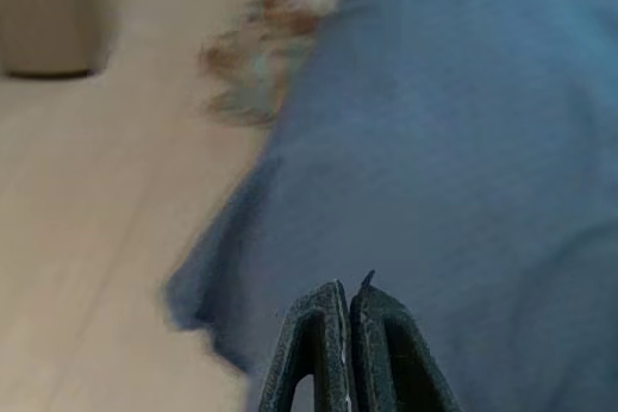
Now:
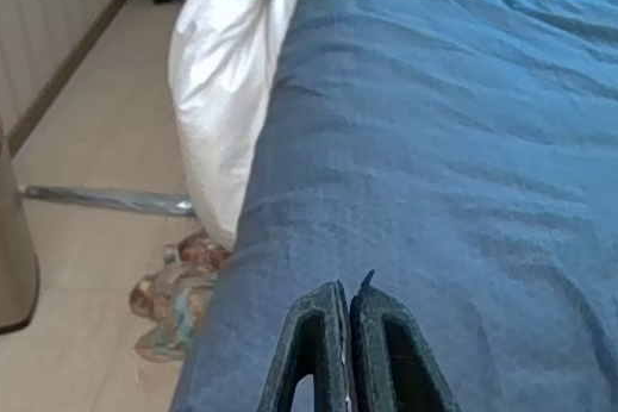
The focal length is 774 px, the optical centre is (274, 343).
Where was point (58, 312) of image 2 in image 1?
[131, 62]
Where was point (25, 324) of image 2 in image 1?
[96, 71]
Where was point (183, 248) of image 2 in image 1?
[266, 6]
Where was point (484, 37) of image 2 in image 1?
out of view
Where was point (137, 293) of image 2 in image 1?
[213, 52]
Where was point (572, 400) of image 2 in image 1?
out of view
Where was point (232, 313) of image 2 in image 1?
[330, 66]
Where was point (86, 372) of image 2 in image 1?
[155, 127]
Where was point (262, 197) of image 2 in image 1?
out of view
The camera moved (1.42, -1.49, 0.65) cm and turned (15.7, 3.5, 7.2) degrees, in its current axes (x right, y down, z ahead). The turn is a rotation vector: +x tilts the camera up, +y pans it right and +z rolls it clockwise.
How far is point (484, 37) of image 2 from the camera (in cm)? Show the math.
Same point in image 1: out of view, so can't triangulate
Depth ≈ 56.8 cm
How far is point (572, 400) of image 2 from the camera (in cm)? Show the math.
Same point in image 1: out of view, so can't triangulate
Depth ≈ 34.3 cm
